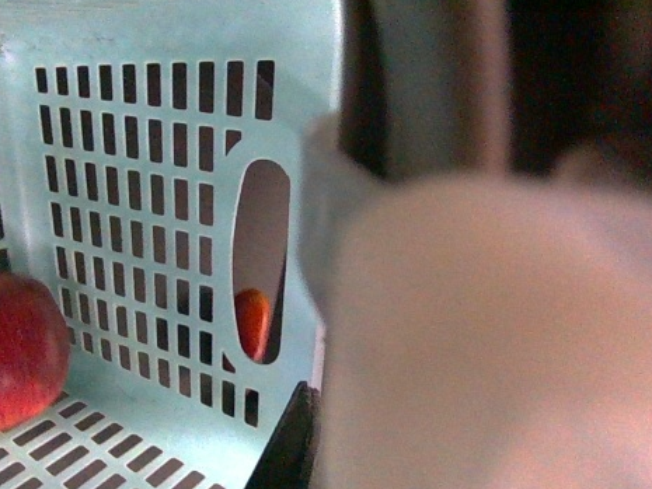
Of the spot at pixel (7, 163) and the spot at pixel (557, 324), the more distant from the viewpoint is the spot at pixel (7, 163).
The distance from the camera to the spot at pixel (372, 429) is 0.097 m.
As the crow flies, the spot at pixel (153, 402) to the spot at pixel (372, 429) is 0.253 m.
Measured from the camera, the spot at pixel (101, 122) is 0.281 m away.
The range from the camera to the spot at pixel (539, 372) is 0.120 m.
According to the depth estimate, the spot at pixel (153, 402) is 0.316 m from the camera.
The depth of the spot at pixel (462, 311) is 0.120 m.
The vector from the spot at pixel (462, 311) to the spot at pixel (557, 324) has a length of 0.025 m.
